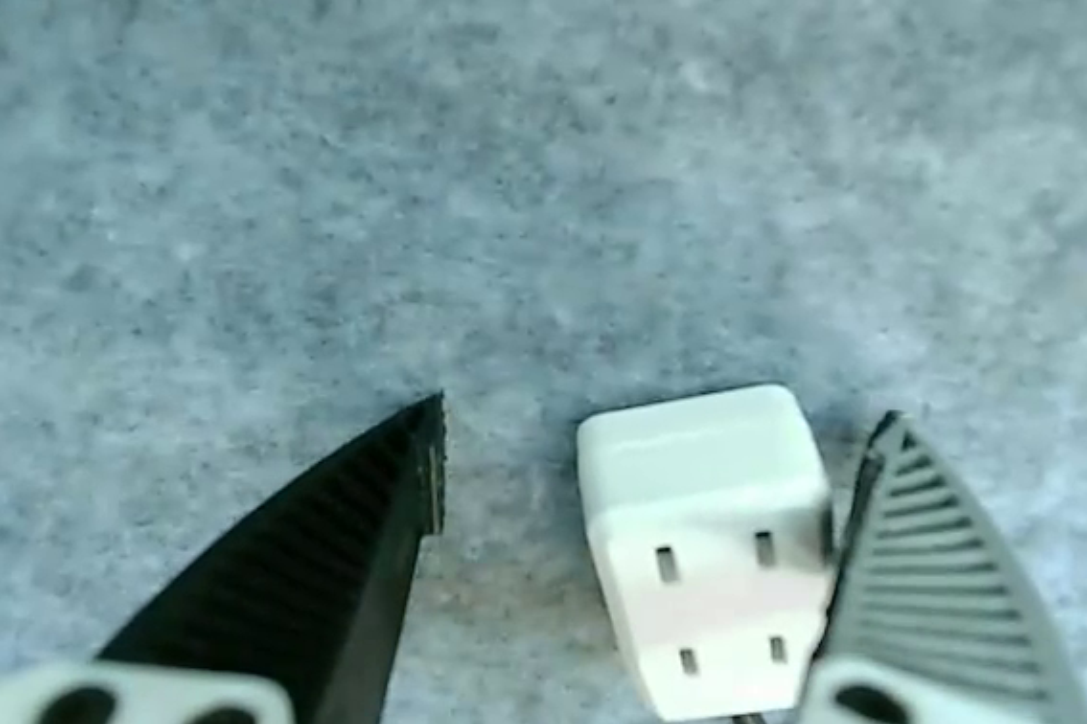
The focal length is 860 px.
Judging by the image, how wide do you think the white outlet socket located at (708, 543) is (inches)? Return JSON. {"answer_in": 1.1}
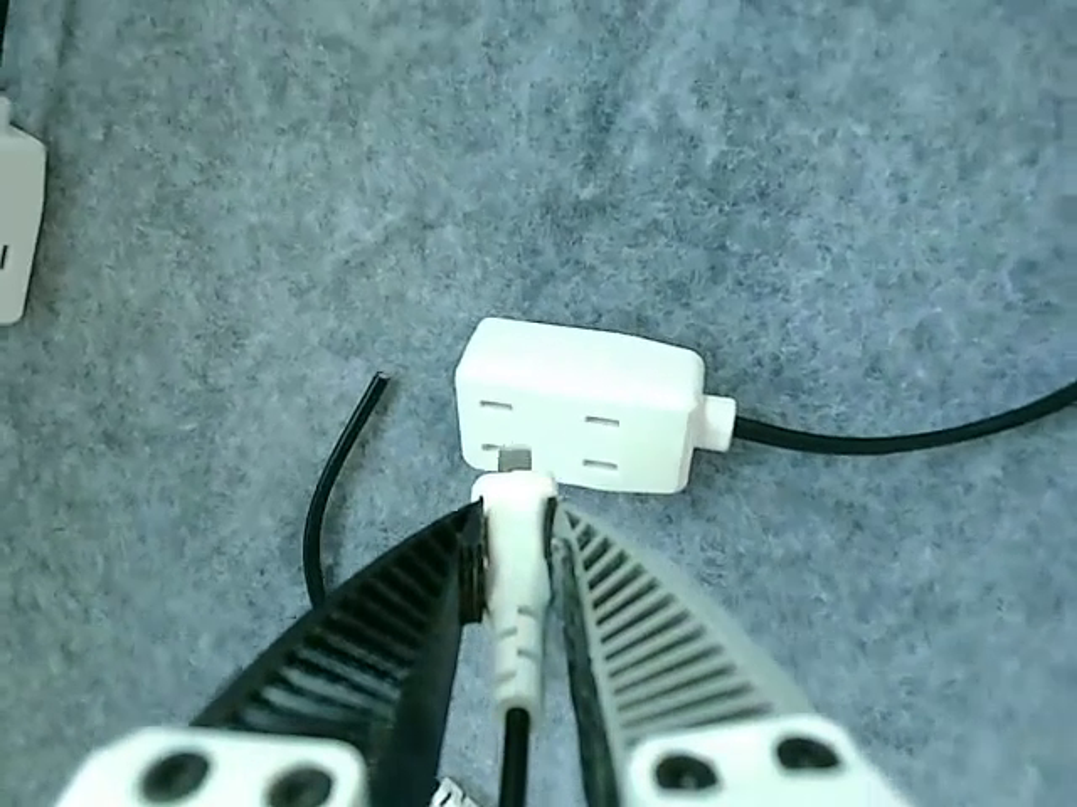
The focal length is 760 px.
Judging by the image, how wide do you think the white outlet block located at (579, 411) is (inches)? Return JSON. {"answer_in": 1.2}
